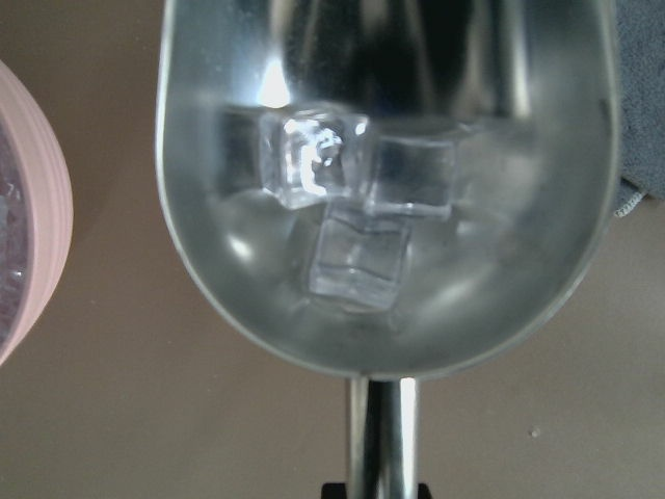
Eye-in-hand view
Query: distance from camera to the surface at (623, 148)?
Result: Roughly 26.3 centimeters from the viewpoint.
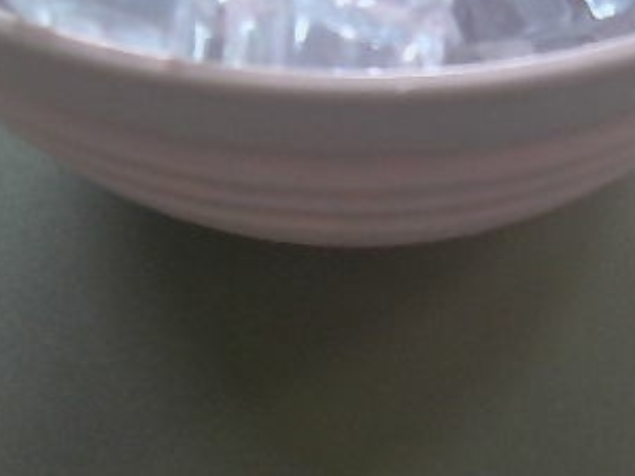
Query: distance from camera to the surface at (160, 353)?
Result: Roughly 20.1 centimeters from the viewpoint.
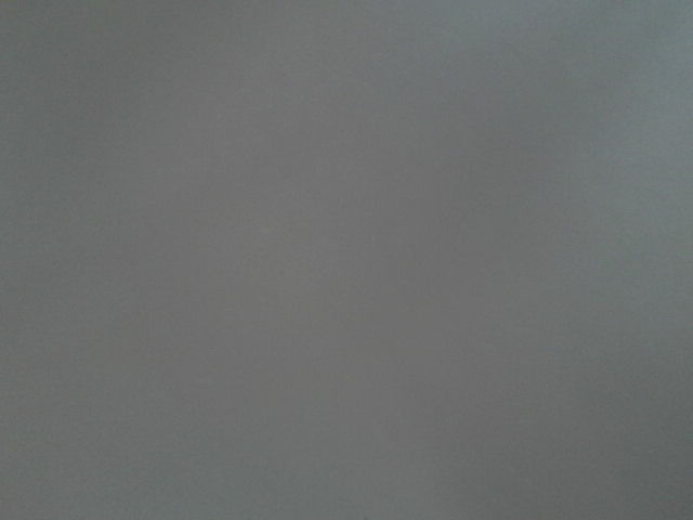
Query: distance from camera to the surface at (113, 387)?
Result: Roughly 33.6 centimeters from the viewpoint.
